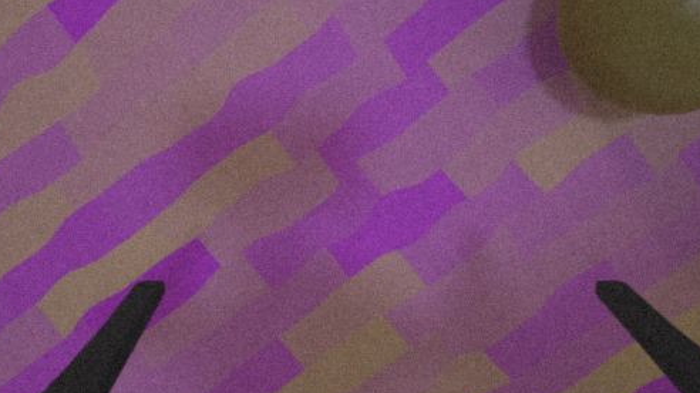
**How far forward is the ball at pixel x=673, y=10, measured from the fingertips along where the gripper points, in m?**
around 0.046 m

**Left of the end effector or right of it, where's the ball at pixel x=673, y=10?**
right

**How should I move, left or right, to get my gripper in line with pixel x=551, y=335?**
right

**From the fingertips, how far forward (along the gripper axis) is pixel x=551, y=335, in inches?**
around 3.6 in

